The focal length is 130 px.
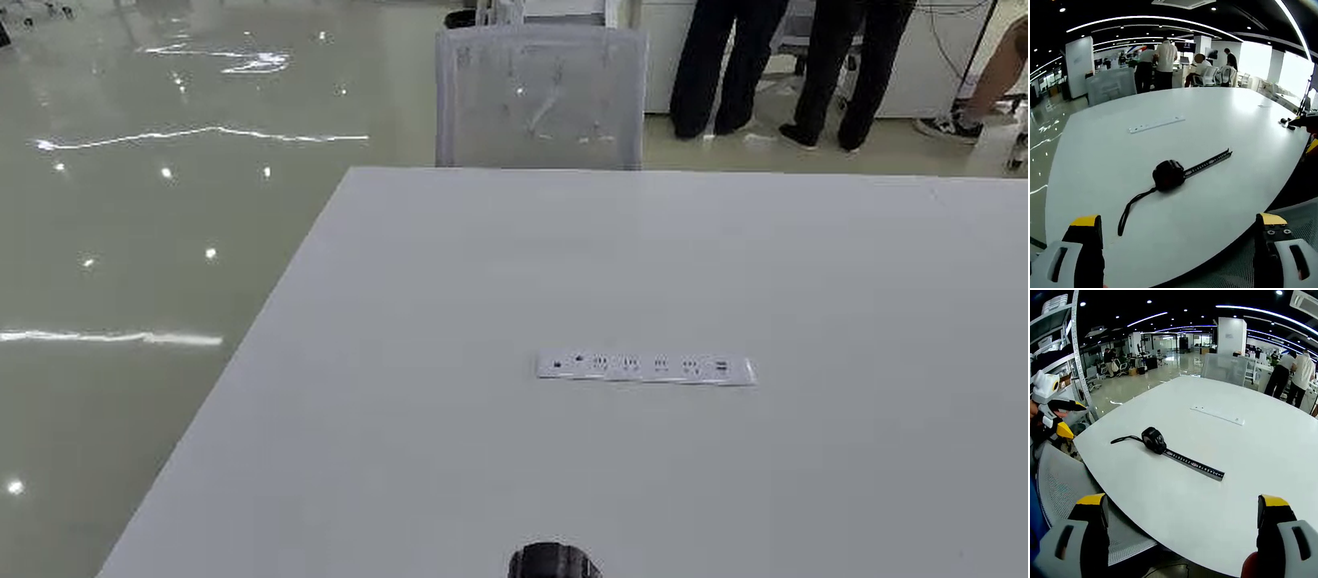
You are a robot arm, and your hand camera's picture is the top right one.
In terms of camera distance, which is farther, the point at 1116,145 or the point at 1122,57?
the point at 1122,57

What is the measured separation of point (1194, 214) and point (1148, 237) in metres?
0.131

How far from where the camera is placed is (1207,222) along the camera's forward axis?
0.918 ft

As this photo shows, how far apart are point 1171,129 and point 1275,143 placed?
0.549 m

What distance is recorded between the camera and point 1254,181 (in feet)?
1.200

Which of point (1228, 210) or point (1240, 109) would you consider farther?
point (1240, 109)

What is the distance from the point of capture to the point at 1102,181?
1.238 feet

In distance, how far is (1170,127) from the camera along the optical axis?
2.005ft

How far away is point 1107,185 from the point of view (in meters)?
0.367

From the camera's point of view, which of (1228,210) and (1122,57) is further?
(1122,57)

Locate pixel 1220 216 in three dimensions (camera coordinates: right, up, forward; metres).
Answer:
(0.120, -0.189, 0.289)

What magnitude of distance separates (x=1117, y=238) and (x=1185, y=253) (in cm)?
17.1

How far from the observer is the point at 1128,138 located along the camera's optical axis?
55.4 centimetres

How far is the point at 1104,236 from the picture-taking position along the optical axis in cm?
24.2

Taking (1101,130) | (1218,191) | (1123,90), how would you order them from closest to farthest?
(1218,191)
(1101,130)
(1123,90)

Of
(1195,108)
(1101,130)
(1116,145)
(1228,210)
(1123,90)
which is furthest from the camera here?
(1123,90)

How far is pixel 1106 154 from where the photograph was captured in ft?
1.551

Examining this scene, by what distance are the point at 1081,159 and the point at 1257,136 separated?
2.718 ft

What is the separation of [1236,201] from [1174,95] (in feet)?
2.915

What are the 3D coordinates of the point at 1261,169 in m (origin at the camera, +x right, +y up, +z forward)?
(0.325, -0.092, 0.404)

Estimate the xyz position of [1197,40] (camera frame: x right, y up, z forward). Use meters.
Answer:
(0.791, 4.031, 3.853)

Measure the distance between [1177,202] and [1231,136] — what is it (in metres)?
0.396

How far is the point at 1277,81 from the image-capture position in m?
2.844
